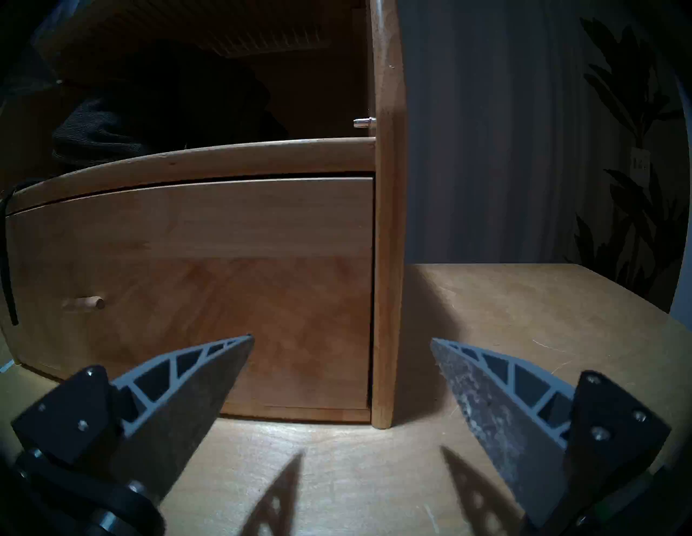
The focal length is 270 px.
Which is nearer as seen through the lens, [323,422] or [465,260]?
[323,422]

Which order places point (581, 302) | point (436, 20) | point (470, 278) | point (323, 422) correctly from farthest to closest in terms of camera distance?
1. point (436, 20)
2. point (470, 278)
3. point (581, 302)
4. point (323, 422)

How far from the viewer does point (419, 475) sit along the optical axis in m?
0.131

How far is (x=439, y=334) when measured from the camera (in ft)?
0.880

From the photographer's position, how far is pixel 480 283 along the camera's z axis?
399mm

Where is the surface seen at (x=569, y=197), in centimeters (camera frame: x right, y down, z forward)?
(90.0, -26.9, 91.0)

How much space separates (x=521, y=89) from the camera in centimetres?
81.4

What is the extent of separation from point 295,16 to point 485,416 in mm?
350

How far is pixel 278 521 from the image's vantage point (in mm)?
108

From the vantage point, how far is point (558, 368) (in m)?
0.202

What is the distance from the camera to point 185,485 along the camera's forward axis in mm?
120

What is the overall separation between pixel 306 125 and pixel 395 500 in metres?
0.396

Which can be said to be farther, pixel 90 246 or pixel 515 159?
pixel 515 159

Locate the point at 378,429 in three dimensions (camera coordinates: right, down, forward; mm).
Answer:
(23, 108, 163)

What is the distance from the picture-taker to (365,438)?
0.157m

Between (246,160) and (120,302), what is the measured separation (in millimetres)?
119

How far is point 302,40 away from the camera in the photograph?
0.886 ft

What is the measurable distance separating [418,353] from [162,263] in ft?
0.703

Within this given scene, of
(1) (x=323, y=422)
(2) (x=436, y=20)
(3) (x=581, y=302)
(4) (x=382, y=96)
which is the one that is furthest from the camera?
(2) (x=436, y=20)

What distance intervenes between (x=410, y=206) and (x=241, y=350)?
3.060 ft

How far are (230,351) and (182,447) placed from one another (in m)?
0.033

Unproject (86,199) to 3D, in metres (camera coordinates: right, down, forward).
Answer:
(-0.145, -0.038, 0.123)
